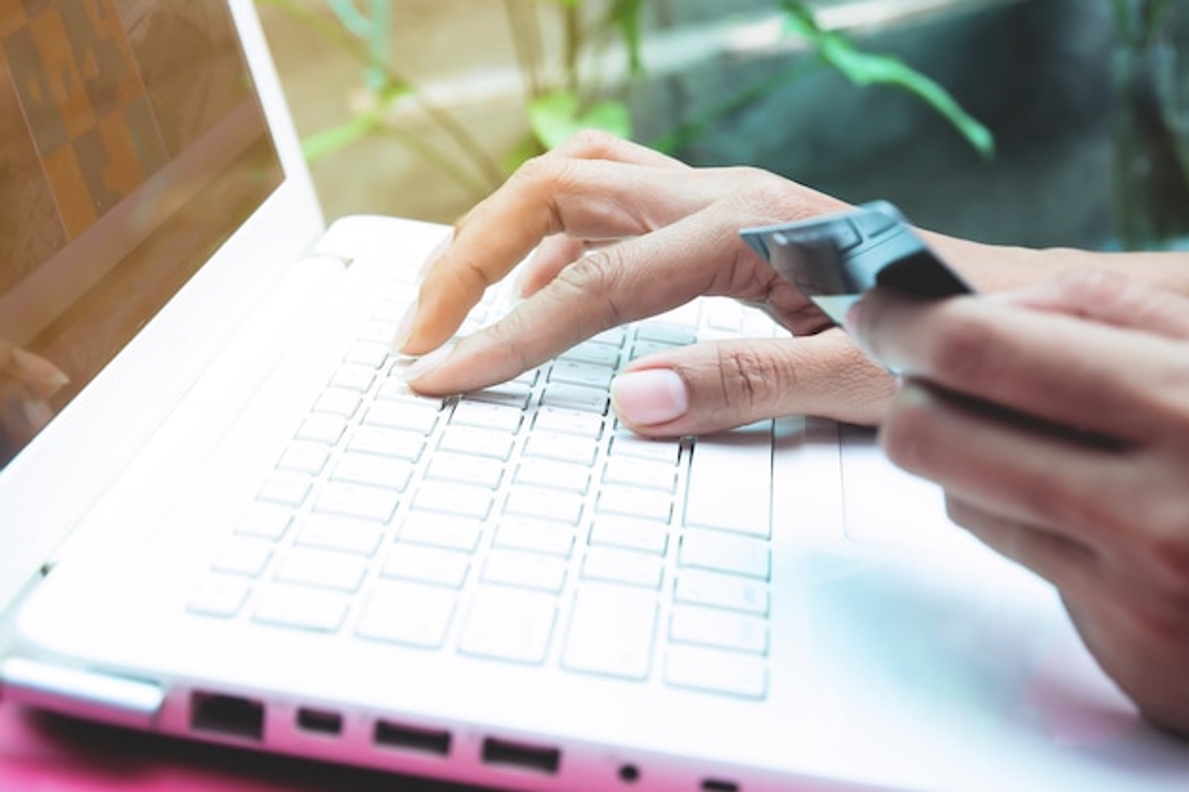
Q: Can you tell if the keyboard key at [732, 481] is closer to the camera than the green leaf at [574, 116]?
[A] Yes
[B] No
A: [A] Yes
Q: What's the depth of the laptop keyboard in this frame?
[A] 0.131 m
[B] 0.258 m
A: [B] 0.258 m
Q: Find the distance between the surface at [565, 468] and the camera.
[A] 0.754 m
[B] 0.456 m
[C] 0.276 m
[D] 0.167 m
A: [C] 0.276 m
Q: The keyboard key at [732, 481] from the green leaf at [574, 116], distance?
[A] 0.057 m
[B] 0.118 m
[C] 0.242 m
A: [C] 0.242 m
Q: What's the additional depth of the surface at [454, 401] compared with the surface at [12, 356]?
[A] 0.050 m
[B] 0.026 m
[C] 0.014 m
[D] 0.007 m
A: [A] 0.050 m
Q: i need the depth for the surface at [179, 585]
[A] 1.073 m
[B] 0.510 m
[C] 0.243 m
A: [C] 0.243 m
